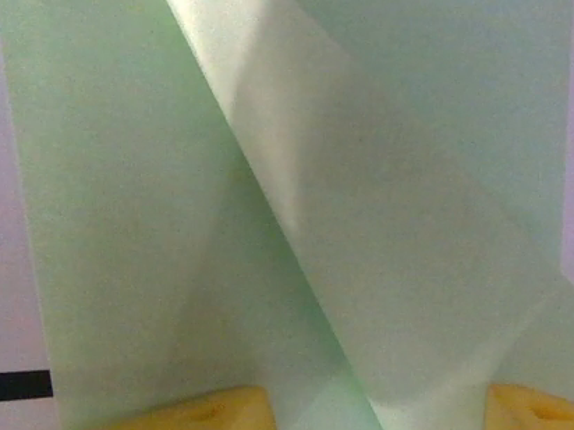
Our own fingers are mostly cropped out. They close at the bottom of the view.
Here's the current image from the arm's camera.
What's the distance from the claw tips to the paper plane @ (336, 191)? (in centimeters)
approx. 3.8 centimeters
